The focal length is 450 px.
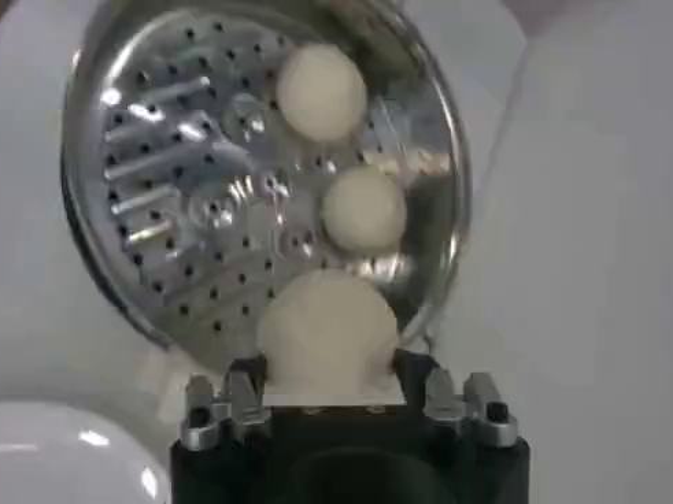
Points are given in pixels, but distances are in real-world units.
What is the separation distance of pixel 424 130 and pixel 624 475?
33.6 centimetres

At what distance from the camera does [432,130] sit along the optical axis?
1.258 ft

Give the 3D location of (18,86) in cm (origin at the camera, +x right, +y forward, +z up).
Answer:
(-29.5, 39.6, 15.3)

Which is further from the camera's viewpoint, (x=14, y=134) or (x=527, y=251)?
(x=527, y=251)

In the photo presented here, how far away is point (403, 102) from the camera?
38.9 centimetres

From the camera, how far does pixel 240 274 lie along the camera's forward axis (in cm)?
33.9

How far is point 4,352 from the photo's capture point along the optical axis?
1.215ft

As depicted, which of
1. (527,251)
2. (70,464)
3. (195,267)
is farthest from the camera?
(527,251)

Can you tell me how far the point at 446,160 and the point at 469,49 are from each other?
428 mm

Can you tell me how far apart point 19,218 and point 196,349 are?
0.227 metres

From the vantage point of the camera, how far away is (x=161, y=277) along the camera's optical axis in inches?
12.03

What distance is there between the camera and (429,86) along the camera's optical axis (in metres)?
0.367

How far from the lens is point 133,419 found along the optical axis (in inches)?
16.46

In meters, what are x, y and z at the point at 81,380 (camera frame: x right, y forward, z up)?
(-0.237, 0.399, -0.119)

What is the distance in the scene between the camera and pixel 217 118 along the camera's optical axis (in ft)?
1.104

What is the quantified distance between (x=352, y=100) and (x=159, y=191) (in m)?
0.160

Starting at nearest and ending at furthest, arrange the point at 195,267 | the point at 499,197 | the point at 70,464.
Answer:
the point at 195,267
the point at 70,464
the point at 499,197

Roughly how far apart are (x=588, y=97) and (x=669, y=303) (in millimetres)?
330

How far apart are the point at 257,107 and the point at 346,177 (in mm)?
91

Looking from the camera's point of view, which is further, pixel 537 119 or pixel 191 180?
pixel 537 119

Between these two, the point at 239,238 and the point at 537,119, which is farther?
the point at 537,119

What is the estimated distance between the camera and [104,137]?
0.958 ft

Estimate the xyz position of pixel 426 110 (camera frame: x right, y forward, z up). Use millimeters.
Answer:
(75, 379, 118)
